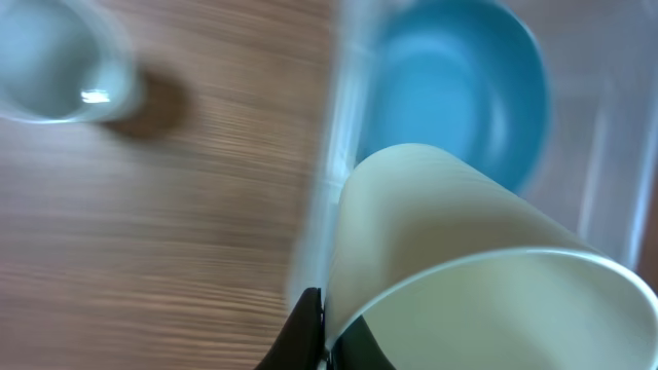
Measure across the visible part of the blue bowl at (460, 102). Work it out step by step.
True size ≈ 16.5 cm
Edge pixels: (376, 71), (548, 105)
Apparent size = √((548 - 376)² + (105 - 71)²) = 175 px
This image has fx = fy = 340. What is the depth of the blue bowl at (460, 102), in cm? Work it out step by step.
Distance = focal length × true size / apparent size = 340 × 16.5 / 175 = 32.1 cm
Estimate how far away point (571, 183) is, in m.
0.420
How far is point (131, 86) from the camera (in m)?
0.282
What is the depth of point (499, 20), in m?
0.294
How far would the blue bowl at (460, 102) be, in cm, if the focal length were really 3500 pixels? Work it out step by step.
Distance = focal length × true size / apparent size = 3500 × 16.5 / 175 = 330.0 cm
